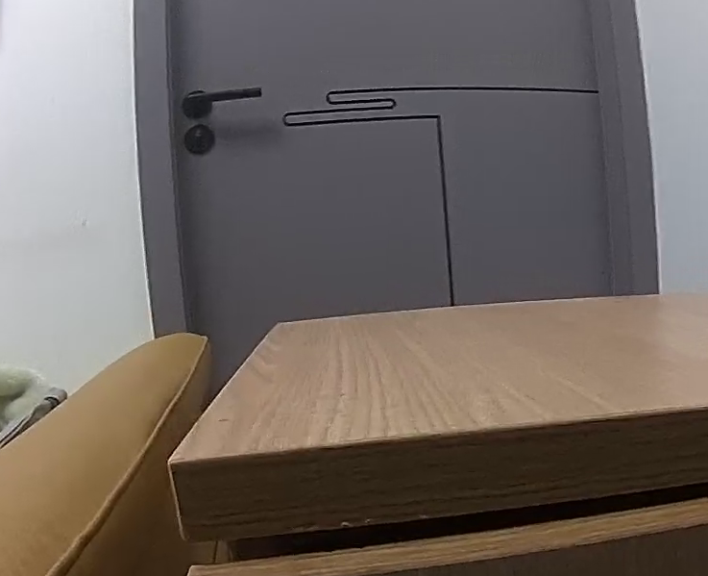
1. Please tell me the depth of the point at <169, 299> as seen from the camera.
approx. 3.8 ft
2. Tell me the distance between the camera and the point at <639, 80>.
approx. 4.1 ft
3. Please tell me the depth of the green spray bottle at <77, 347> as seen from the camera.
not in this picture
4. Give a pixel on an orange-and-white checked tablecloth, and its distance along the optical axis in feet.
not in this picture
5. how far away is the black handle from the camera in this shot
approx. 4.0 ft
6. At which pixel can you see a brown wood-grain cabinet, and how far away, in feet?
<614, 413>, 0.6 ft
